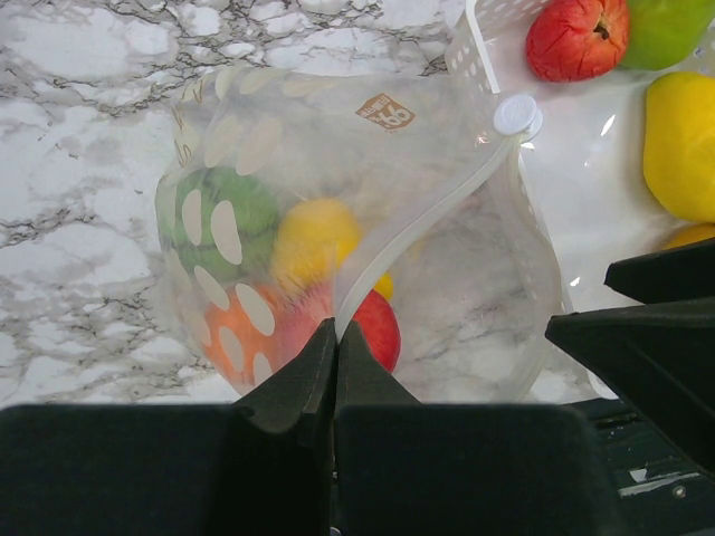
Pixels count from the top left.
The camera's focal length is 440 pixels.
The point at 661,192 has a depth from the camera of 35.8 cm.
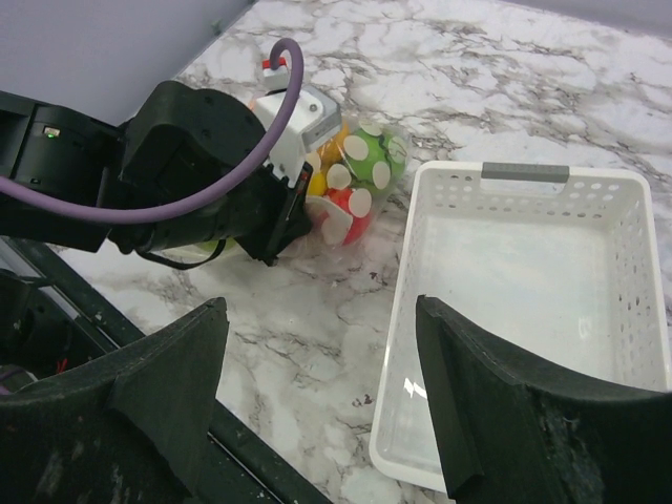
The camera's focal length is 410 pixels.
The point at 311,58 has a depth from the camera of 67.2 cm.
